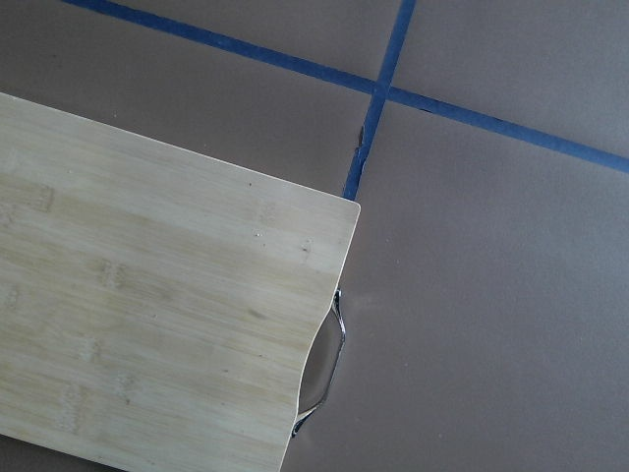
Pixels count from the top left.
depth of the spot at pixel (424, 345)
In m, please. 0.347 metres, roughly.
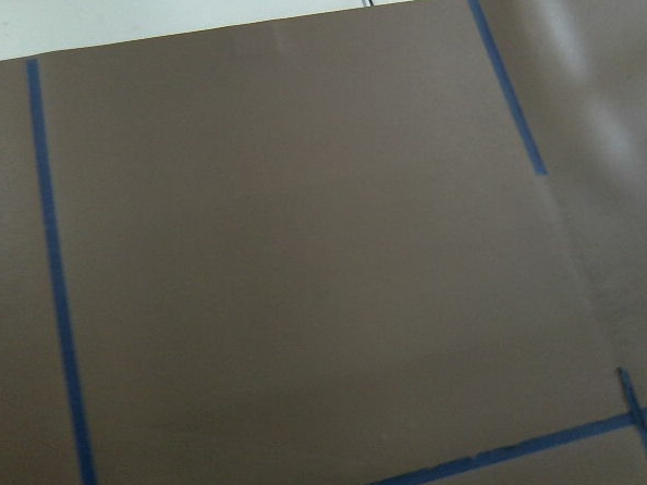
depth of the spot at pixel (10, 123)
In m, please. 0.413 metres, roughly.
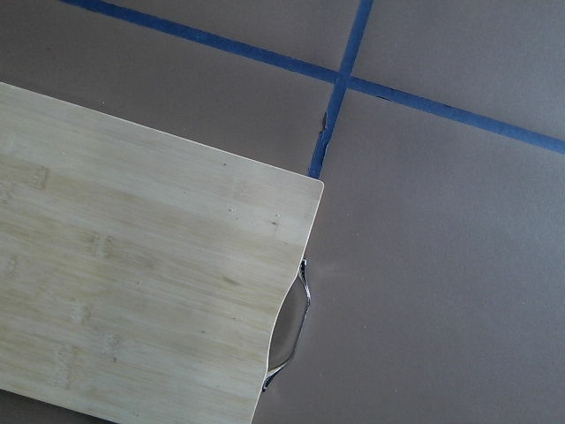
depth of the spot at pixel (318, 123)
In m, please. 0.339 metres, roughly.
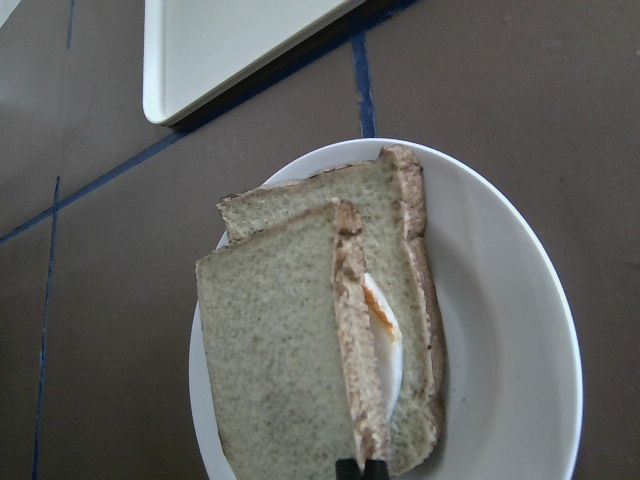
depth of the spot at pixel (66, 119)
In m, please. 0.535 metres, roughly.
